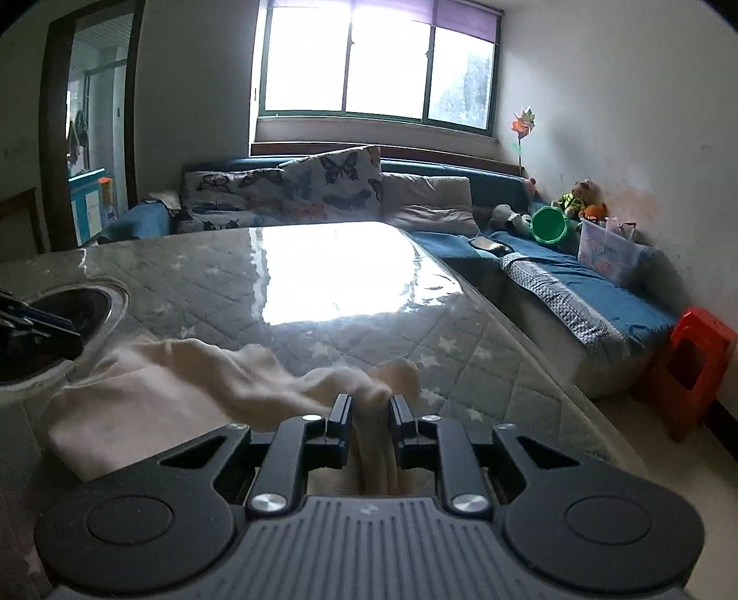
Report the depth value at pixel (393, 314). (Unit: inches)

15.2 in

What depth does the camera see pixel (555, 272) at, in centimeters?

149.8 cm

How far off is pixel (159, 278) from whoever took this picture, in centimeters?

43.2 cm

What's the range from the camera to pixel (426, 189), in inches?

76.5 in

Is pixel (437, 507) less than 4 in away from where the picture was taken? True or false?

true

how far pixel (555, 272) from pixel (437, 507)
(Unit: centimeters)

171.6 cm

